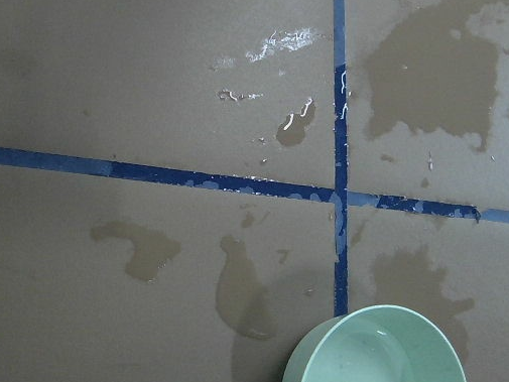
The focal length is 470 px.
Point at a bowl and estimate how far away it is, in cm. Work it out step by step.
Location: (378, 358)
Opposite edges: (289, 359), (458, 359)
Size in pixels = 458 - 289 = 169 px
True size ≈ 10.6 cm
Depth = focal length × true size / size in pixels = 470 × 10.6 / 169 = 29.5 cm
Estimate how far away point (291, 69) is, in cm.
33.7
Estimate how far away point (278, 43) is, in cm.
33.7
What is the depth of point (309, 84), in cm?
34.0
